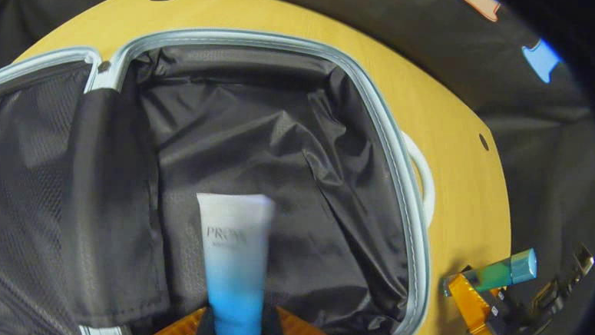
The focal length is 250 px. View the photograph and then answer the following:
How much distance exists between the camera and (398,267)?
6.74 inches

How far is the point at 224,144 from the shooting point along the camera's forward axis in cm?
19.7

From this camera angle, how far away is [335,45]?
39.3cm

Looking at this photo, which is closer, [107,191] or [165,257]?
[107,191]

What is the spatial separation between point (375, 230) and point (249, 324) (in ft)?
0.437

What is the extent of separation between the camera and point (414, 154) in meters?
0.248

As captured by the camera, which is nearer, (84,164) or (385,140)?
(84,164)

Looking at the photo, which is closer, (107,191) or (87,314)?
(87,314)

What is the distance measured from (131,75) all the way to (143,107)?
41 millimetres

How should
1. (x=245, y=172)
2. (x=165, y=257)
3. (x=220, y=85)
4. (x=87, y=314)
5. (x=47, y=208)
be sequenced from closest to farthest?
(x=87, y=314)
(x=47, y=208)
(x=165, y=257)
(x=245, y=172)
(x=220, y=85)

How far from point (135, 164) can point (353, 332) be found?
0.708ft

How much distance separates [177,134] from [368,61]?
1.255 ft

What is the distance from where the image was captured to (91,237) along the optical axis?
0.079m

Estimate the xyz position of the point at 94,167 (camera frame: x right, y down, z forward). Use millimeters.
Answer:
(-101, -6, 94)

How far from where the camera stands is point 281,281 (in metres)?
0.168

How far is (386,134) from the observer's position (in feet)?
0.686

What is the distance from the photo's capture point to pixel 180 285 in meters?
0.132

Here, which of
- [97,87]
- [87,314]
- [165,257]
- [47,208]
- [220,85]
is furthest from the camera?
[220,85]

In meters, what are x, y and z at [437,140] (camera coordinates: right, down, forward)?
(0.261, -0.068, 0.403)

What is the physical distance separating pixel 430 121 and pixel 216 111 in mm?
394

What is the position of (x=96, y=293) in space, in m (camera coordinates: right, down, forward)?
(-0.088, 0.060, 0.067)

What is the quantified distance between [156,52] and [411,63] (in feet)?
1.917

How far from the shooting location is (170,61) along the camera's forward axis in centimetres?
17.9
